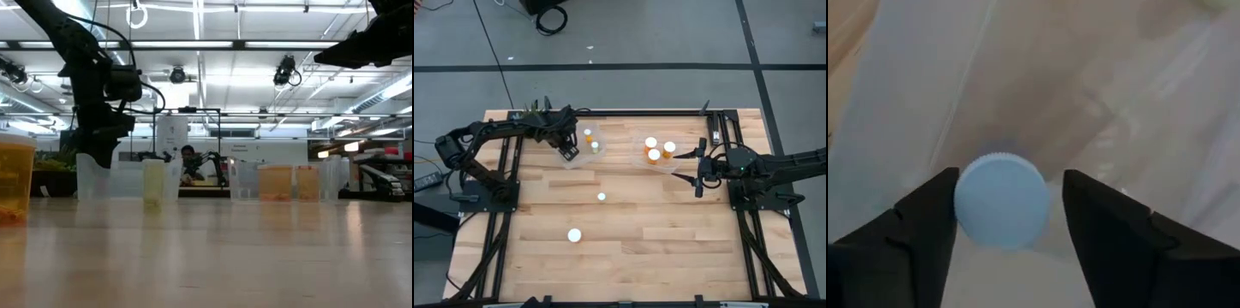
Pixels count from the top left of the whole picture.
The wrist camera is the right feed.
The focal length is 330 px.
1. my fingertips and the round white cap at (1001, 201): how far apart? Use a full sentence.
From the fingertips, the distance to the round white cap at (1001, 201) comes to 1.0 inches.
